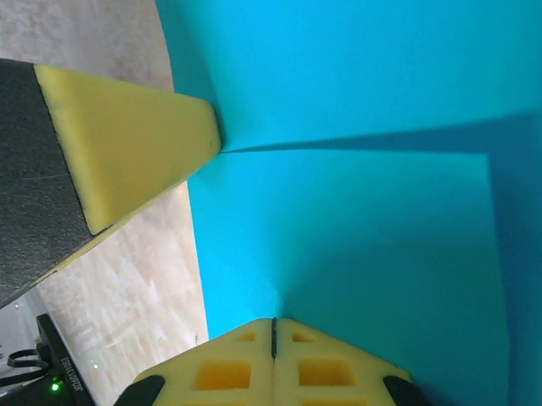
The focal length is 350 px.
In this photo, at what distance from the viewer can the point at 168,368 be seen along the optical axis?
6.6 cm

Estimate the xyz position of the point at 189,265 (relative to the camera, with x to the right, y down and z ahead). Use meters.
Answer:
(-0.029, 0.022, 0.125)

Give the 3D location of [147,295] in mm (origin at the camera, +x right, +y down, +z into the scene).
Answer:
(-57, 43, 160)

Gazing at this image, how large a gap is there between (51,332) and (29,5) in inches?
11.89

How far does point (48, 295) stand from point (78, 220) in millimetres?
344

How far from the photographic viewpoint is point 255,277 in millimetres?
95

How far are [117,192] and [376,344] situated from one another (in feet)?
0.21

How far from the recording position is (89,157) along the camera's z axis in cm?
7.1

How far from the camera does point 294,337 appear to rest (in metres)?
0.08

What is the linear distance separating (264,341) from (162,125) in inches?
2.16

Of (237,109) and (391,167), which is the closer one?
(391,167)

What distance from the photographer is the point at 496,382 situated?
0.06m

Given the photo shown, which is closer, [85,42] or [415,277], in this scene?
[415,277]

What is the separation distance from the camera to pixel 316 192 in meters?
0.07

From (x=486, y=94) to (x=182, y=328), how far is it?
131mm

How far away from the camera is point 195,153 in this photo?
0.09 meters

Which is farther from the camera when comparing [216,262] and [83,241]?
[216,262]

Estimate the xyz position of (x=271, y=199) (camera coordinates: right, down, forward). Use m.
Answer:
(0.000, -0.001, 0.085)

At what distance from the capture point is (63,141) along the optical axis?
70 mm

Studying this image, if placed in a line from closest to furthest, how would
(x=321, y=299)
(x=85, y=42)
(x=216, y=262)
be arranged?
1. (x=321, y=299)
2. (x=216, y=262)
3. (x=85, y=42)

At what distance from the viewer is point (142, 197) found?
0.259 feet

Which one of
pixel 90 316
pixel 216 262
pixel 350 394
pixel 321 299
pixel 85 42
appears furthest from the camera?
pixel 90 316
